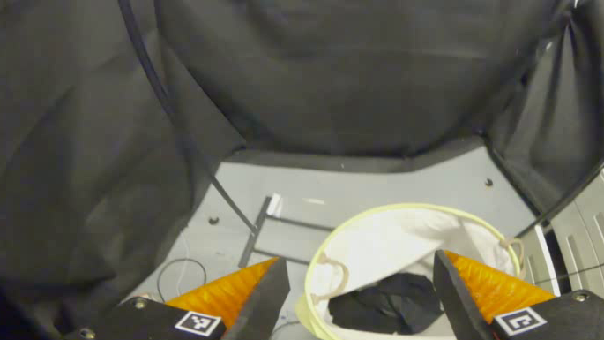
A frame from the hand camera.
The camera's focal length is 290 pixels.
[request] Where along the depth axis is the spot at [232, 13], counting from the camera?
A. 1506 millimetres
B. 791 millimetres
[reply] B.
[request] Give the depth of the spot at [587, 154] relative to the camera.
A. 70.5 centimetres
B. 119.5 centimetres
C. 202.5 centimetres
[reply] A.
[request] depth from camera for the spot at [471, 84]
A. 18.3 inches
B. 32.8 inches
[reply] B.
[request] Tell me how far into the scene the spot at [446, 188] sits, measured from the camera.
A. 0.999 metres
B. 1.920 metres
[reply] A.
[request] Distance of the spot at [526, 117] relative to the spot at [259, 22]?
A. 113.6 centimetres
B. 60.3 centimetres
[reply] A.
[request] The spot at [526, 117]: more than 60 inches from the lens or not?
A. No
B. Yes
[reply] A.
